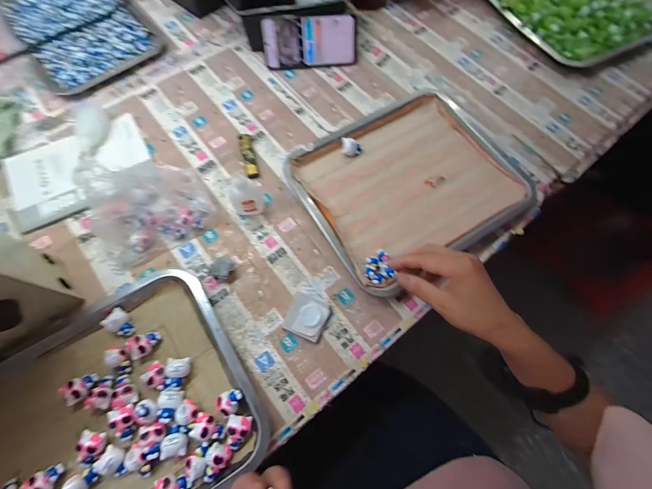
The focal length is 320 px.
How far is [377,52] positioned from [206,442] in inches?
26.16

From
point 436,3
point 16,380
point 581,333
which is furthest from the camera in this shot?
point 581,333

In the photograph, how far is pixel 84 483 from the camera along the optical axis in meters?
0.335

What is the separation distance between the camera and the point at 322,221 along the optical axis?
452 millimetres

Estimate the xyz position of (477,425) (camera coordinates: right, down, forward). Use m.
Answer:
(0.485, 0.578, 1.012)

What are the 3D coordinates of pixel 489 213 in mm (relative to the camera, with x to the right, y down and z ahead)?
(237, -45, 458)

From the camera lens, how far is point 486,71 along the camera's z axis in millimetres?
553

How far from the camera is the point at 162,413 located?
352mm

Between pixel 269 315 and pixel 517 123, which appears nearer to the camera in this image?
pixel 269 315

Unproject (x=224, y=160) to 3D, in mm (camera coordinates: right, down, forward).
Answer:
(-162, -135, 506)

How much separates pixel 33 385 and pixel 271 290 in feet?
0.964

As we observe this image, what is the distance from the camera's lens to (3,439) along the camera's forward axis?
35.4 centimetres

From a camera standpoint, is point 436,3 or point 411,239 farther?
point 436,3

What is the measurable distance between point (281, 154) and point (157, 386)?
1.199 feet

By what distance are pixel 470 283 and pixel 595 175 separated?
3.006ft

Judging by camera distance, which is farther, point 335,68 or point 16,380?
point 335,68

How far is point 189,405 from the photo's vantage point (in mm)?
353

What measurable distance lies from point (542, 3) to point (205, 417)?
0.824m

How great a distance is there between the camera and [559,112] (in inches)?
19.94

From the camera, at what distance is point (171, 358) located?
1.239 feet

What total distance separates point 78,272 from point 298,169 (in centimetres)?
33.6

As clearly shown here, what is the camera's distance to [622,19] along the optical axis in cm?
52.4

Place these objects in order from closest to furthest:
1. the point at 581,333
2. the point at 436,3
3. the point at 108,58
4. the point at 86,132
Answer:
the point at 86,132, the point at 108,58, the point at 436,3, the point at 581,333
